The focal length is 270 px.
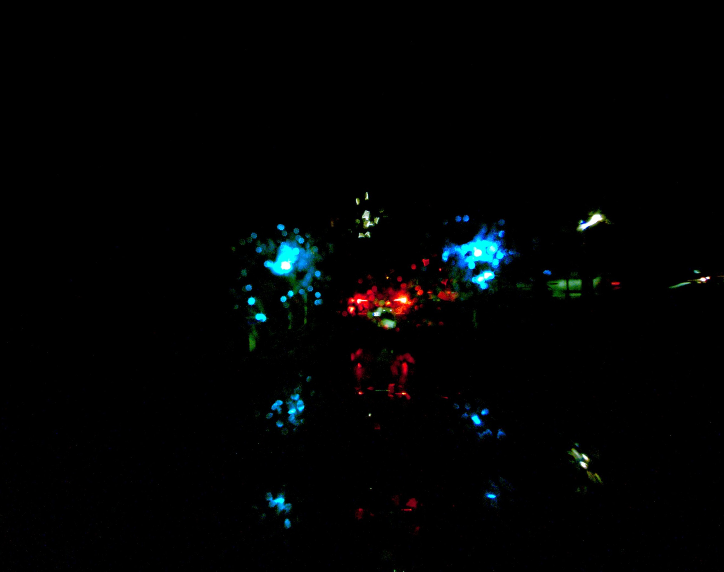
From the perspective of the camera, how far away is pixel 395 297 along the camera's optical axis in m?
8.42

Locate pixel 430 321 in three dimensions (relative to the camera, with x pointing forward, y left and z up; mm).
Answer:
(12387, -2887, -1652)

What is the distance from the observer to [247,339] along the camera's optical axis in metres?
7.54

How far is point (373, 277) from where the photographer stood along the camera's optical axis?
30.8 m

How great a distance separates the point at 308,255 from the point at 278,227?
496 inches

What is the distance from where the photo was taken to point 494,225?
328 inches

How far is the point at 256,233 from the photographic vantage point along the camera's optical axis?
72.2 ft

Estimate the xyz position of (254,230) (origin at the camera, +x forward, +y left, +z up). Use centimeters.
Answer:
(2173, 906, 426)

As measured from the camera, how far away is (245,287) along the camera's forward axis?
30395mm

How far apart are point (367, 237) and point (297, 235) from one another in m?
8.21

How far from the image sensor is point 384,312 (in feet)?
27.4

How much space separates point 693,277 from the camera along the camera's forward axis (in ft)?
104

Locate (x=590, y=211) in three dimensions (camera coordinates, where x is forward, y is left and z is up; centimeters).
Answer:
(1515, -1248, 405)

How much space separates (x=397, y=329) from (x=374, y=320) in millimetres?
916

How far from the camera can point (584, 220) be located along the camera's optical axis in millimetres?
15376

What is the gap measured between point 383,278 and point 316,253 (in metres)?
8.17
